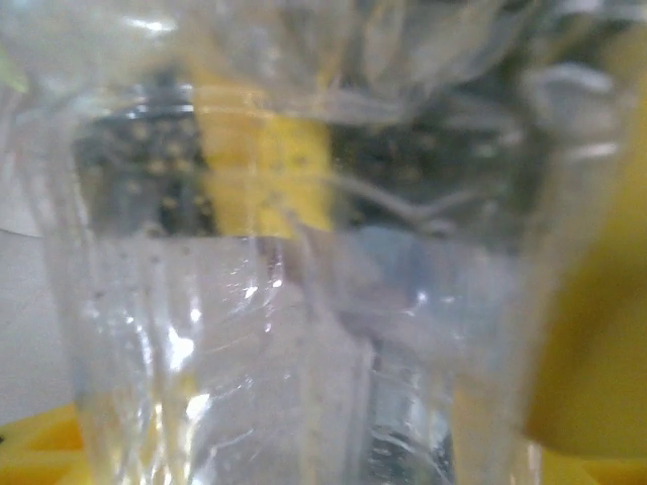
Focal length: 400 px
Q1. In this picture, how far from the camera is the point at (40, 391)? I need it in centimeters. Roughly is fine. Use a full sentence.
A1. The point at (40, 391) appears at a camera distance of 31 cm.

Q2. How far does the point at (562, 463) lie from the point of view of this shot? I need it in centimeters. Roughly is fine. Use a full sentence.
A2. The camera depth at the point at (562, 463) is 6 cm.

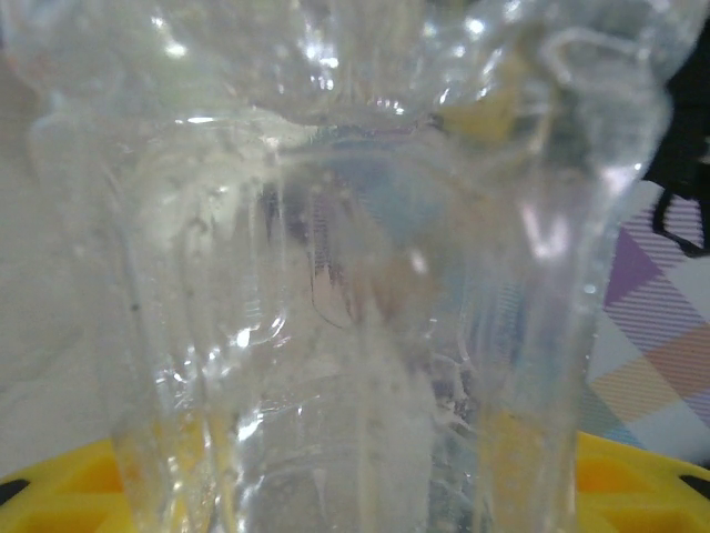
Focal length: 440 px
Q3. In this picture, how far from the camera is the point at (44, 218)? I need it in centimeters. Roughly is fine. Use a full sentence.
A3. The point at (44, 218) appears at a camera distance of 38 cm.

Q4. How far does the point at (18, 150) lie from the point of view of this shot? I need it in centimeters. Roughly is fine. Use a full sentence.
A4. The camera depth at the point at (18, 150) is 40 cm.

